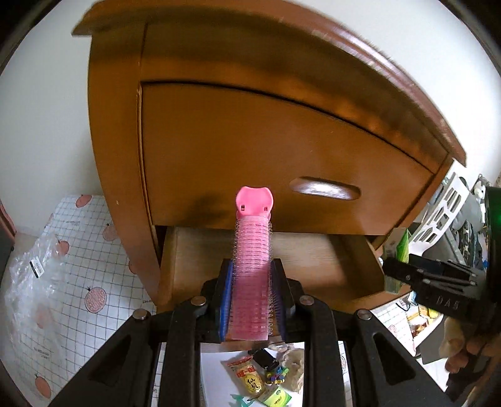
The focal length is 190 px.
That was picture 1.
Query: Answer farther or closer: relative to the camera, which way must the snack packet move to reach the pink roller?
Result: closer
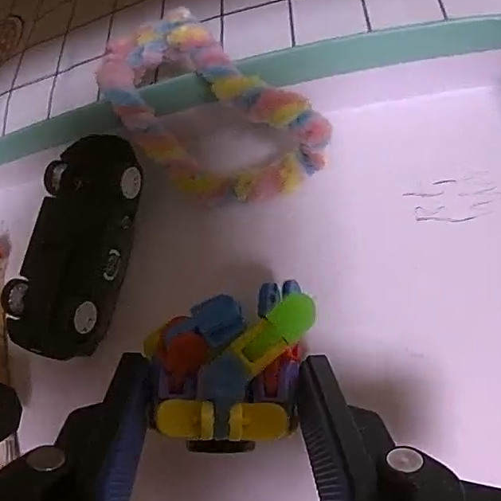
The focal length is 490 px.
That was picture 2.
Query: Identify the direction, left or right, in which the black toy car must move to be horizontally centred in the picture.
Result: right
